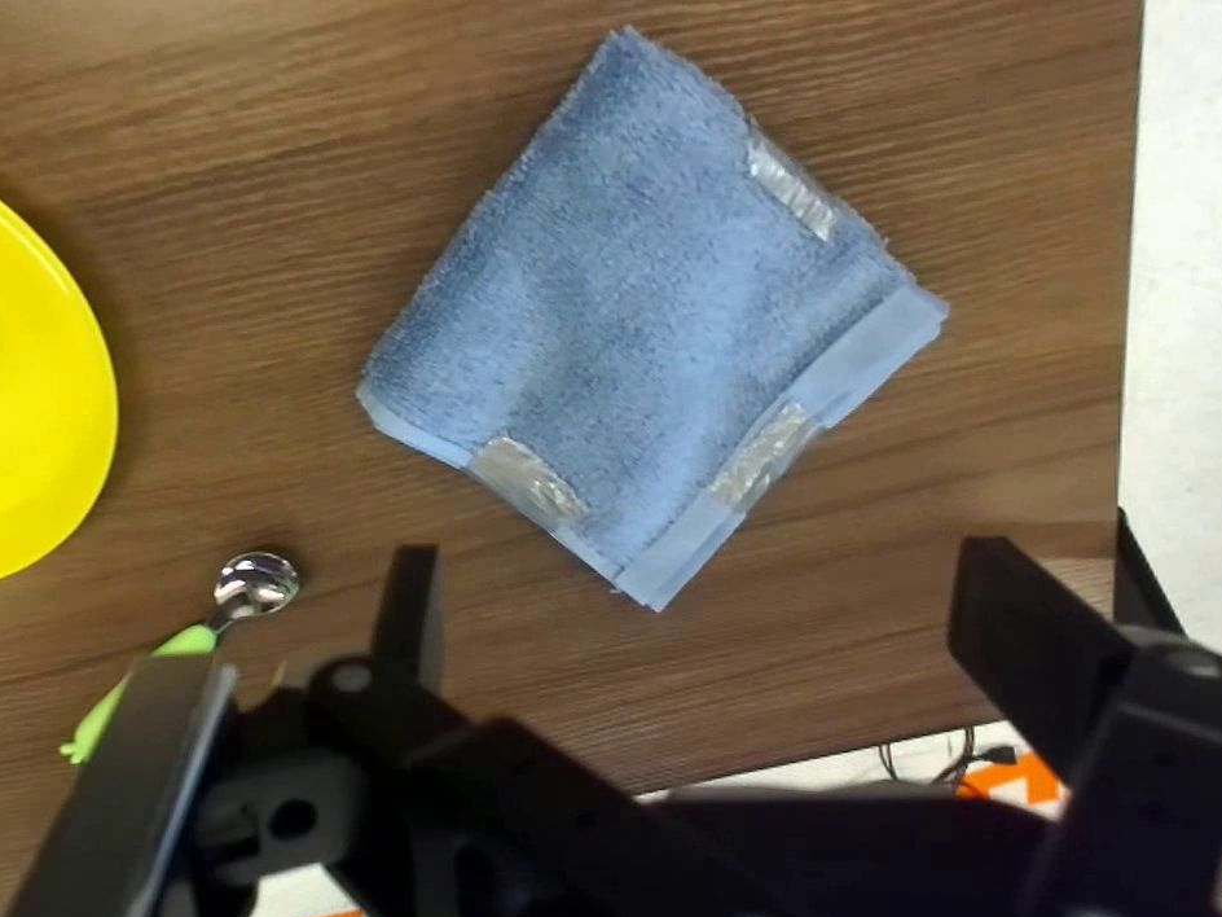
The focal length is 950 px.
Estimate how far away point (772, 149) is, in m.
0.337
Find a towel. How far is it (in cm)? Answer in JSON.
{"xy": [667, 312], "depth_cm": 35.3}
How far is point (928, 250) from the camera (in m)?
0.376
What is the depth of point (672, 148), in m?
0.326
